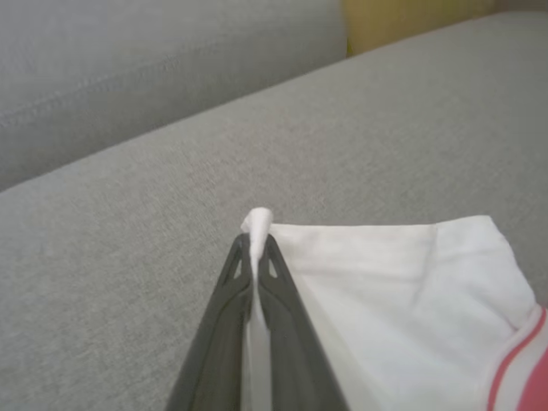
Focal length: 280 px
The camera is separated from the sleeve at (390,285) by 0.132 m.
The nearer to the camera, of the spot at pixel (393,76) and the spot at pixel (185,111), is the spot at pixel (393,76).
Relative to the camera, the spot at pixel (227,237) sits at a depth of 0.144 m.
